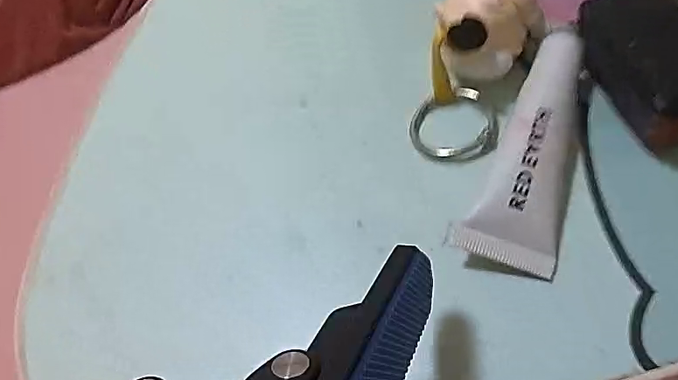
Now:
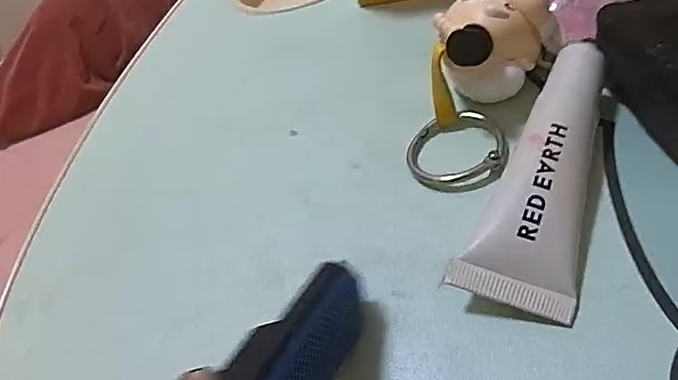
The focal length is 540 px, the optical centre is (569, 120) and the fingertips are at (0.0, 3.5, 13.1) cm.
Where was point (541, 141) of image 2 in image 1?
[528, 125]
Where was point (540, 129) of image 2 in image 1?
[527, 114]
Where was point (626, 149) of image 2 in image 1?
[599, 127]
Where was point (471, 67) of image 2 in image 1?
[467, 52]
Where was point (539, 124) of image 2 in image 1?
[526, 109]
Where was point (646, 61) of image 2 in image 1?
[619, 58]
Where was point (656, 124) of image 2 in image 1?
[626, 108]
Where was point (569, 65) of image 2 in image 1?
[553, 56]
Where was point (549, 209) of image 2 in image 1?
[535, 183]
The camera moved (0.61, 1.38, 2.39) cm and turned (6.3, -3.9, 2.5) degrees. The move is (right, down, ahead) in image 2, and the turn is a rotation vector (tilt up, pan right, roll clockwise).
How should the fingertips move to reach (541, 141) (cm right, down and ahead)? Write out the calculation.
Match in image 1: (528, 125)
Lens distortion: small
With the camera's turn undone = (528, 125) rotated by (-6.3, 3.9, -2.5) degrees = (566, 186)
Shift in y = 186 - 141 = 45 px
Pixels from centre = 186 - 120 = 66 px
Depth = (focal length * move down - pixels from centre * move ahead) / shift = (540 * 1.38 - 66 * 2.39) / 45 = (745.2 - 157.74) / 45 = 587.46 / 45 = 13.1 cm
Right of the camera = (x - centre x) * depth / focal length = (541 - 569) * 13.1 / 540 = -0.7 cm
Down from the camera = (y - centre y) * depth / focal length = (141 - 120) * 13.1 / 540 = 0.5 cm
From the fingertips = (right, down, depth) - fingertips = (-0.7, 0.5, 13.1) - (0.0, 3.5, 13.1) = (-0.7, -3.0, 0.0) cm
Is that point where the fingertips would close? no
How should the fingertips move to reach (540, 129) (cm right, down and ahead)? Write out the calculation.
Match in image 1: (527, 114)
Lens distortion: small
With the camera's turn undone = (527, 114) rotated by (-6.3, 3.9, -2.5) degrees = (565, 175)
Shift in y = 175 - 129 = 46 px
Pixels from centre = 175 - 120 = 55 px
Depth = (focal length * move down - pixels from centre * move ahead) / shift = (540 * 1.38 - 55 * 2.39) / 46 = (745.2 - 131.45) / 46 = 613.75 / 46 = 13.3 cm
Right of the camera = (x - centre x) * depth / focal length = (540 - 569) * 13.3 / 540 = -0.7 cm
Down from the camera = (y - centre y) * depth / focal length = (129 - 120) * 13.3 / 540 = 0.2 cm
From the fingertips = (right, down, depth) - fingertips = (-0.7, 0.2, 13.3) - (0.0, 3.5, 13.1) = (-0.7, -3.3, 0.2) cm
Is that point where the fingertips would close? no
